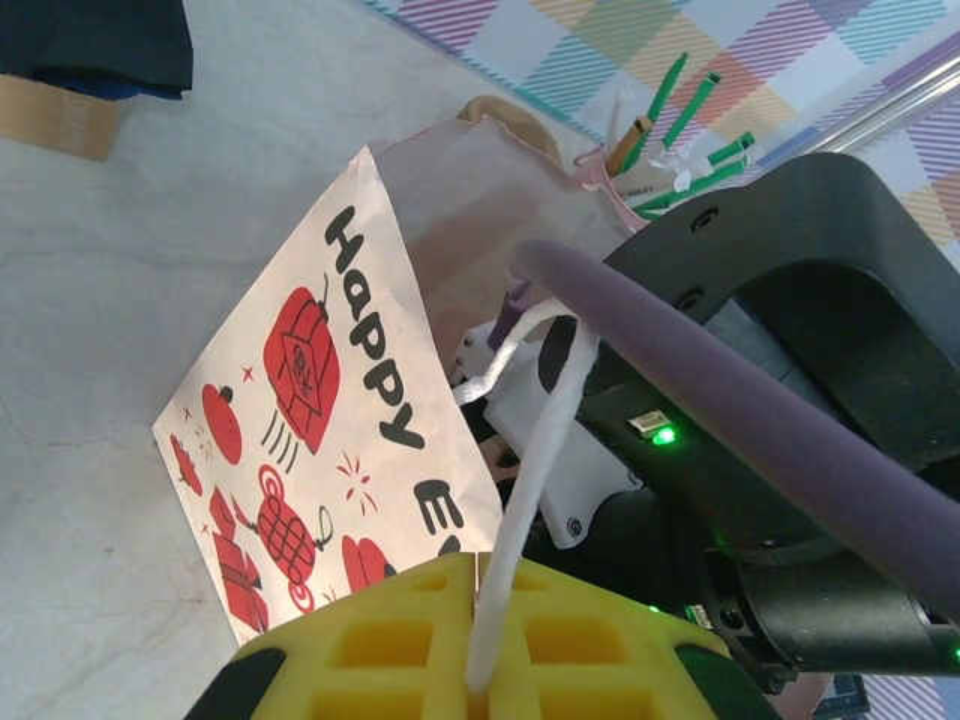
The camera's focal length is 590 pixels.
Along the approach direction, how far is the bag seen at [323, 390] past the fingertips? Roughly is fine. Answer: 10 cm
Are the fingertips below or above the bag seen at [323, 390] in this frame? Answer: below
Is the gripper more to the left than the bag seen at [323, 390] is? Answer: no
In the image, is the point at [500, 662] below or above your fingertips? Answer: below
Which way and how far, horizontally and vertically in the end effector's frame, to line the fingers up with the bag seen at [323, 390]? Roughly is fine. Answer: 5 cm to the left / 2 cm down
